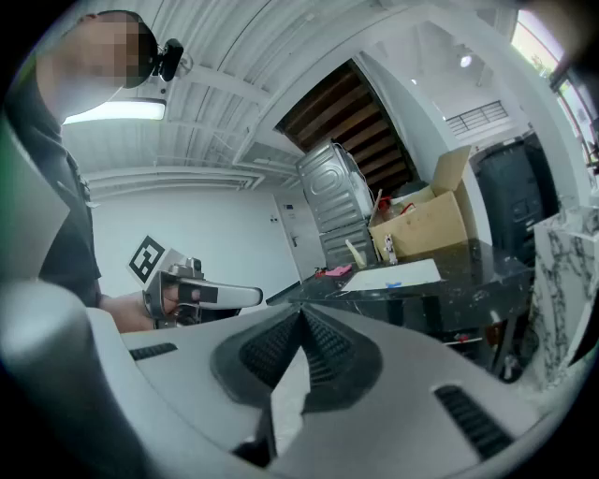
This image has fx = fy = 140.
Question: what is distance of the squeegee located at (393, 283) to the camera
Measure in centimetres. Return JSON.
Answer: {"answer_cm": 66.7}

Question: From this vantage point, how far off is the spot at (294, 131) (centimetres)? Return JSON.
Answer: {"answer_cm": 176.4}

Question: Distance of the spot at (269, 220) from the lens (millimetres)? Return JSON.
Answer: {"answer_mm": 2850}

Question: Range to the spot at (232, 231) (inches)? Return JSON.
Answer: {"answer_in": 88.5}

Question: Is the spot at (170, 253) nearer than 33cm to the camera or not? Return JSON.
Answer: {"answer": true}

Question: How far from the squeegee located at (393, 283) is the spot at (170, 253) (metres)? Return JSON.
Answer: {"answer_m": 0.880}

